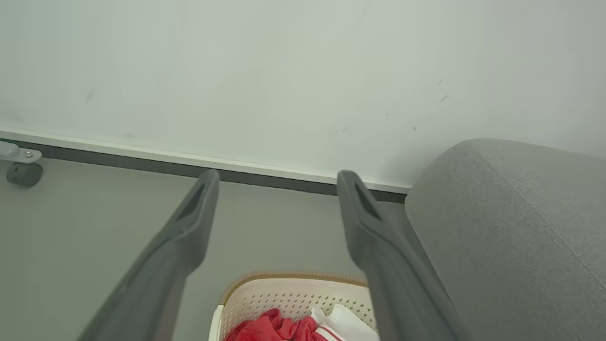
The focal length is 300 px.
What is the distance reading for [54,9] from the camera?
19.07 inches

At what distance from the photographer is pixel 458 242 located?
0.573m

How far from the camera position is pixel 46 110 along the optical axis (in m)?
0.591

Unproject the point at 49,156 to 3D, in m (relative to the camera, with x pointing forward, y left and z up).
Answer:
(0.653, 0.612, 0.034)

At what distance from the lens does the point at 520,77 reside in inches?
28.24

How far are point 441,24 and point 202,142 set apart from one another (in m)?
0.577

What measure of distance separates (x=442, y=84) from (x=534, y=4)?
225 millimetres

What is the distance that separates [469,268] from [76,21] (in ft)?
2.780

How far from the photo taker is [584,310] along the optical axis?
1.291 ft

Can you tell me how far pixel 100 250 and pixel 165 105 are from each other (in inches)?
12.88

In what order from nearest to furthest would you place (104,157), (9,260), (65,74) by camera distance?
1. (9,260)
2. (65,74)
3. (104,157)

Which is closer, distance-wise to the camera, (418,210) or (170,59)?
(170,59)

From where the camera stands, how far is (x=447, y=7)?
598 millimetres

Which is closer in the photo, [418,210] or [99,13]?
[99,13]

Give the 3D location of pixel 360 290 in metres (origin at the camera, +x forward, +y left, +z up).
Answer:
(0.504, -0.098, -0.201)

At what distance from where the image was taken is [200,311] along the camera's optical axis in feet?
1.705

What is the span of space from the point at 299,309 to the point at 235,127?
1.366ft

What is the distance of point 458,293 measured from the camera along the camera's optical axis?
1.813 ft

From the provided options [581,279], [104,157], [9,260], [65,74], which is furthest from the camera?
[104,157]

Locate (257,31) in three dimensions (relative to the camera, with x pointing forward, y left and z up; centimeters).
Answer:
(57.1, 8.7, 27.1)

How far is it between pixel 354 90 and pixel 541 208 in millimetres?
403

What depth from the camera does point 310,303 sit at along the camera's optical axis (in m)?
0.510

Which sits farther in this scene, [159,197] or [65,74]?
[159,197]
